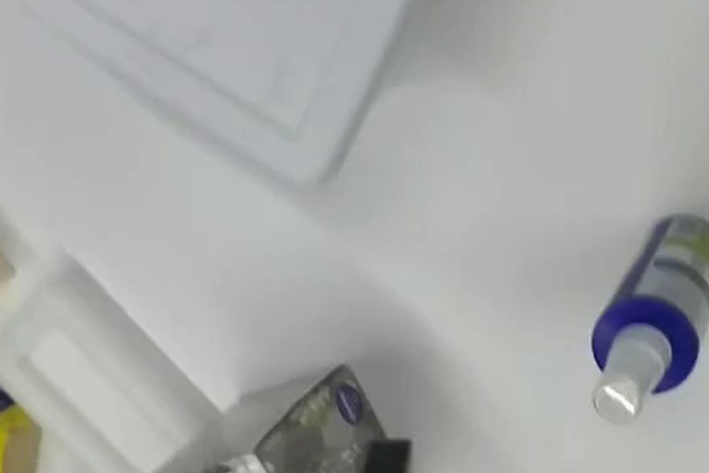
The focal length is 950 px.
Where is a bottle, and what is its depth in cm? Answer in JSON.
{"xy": [664, 298], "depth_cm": 44.8}
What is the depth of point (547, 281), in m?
0.61
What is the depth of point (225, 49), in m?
0.48
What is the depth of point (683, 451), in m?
0.63
